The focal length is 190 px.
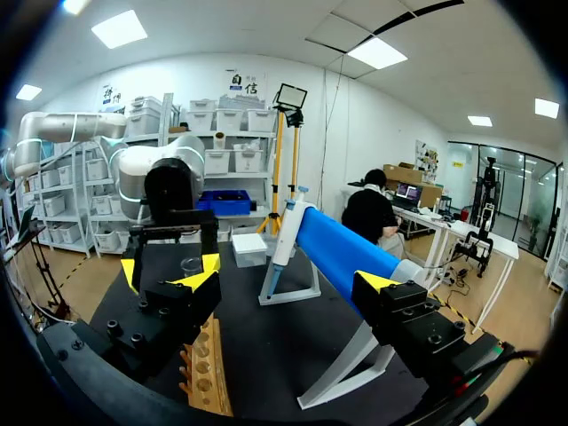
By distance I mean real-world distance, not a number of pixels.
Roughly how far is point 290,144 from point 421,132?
3.269 m

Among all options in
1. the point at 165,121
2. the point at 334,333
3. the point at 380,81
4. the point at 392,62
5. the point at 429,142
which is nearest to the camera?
the point at 334,333

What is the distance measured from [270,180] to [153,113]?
5.484 feet

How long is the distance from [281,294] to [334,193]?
99.67 inches

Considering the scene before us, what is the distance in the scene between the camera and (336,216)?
2948 millimetres

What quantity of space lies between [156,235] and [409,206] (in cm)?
203.4

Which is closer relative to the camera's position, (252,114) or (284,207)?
(252,114)

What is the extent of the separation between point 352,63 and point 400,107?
5.393 feet

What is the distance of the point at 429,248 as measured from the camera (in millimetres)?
2327

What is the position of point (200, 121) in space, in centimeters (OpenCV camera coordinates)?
(-88.9, -87.3, 160.8)

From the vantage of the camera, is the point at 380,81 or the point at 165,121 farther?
the point at 380,81

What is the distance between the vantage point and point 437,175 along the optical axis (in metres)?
3.785

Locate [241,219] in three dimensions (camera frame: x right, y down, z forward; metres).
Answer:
(-0.575, 0.154, 2.294)

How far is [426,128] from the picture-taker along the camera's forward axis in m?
3.288

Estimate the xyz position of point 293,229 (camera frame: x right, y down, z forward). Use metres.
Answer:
(0.009, 0.038, 0.318)

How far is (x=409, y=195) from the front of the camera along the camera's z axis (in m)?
1.759

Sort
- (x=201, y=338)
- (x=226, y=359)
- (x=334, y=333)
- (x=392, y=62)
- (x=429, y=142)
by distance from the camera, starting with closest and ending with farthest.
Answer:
(x=201, y=338) → (x=226, y=359) → (x=334, y=333) → (x=392, y=62) → (x=429, y=142)

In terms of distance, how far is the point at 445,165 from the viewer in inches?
153.17

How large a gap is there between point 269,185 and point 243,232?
683mm

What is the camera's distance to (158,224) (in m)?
0.212

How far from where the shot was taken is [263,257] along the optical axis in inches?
23.74

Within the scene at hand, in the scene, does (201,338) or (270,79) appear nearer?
(201,338)

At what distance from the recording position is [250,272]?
56.4 centimetres
